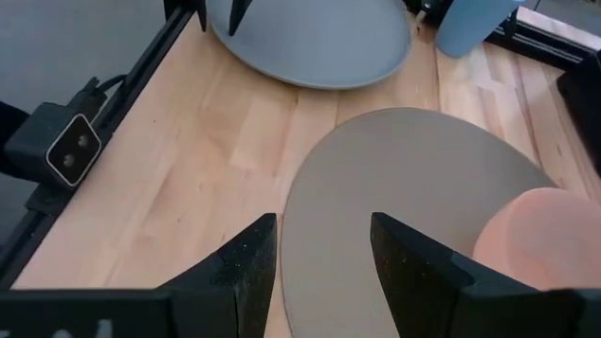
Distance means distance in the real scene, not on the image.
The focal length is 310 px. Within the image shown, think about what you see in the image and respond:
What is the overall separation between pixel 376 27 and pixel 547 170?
0.29 m

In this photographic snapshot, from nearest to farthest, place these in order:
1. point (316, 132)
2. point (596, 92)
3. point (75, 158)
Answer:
point (75, 158) → point (316, 132) → point (596, 92)

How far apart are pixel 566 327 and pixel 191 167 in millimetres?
267

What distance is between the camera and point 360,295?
0.25 m

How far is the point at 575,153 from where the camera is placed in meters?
0.43

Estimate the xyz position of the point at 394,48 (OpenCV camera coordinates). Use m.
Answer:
(0.127, -0.162, 0.415)

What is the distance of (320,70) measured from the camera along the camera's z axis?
361 mm

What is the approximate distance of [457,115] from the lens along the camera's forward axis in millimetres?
403

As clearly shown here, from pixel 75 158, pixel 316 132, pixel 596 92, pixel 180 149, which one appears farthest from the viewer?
pixel 596 92

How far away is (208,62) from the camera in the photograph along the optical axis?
337 mm

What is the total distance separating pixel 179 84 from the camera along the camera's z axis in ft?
1.02

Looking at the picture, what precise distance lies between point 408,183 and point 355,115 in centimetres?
9.6

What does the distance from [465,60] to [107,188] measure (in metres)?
0.51

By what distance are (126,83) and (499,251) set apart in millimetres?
361

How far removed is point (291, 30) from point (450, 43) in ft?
0.80

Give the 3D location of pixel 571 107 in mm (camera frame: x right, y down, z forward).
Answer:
(422, -96, 480)

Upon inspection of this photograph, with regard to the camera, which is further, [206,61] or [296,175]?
[206,61]

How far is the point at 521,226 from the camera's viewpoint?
0.942 ft

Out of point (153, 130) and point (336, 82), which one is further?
point (336, 82)

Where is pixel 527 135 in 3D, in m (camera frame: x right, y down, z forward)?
(0.313, -0.046, 0.424)

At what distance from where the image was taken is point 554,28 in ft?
1.94

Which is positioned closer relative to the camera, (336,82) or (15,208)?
(15,208)

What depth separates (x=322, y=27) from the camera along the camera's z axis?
16.22 inches
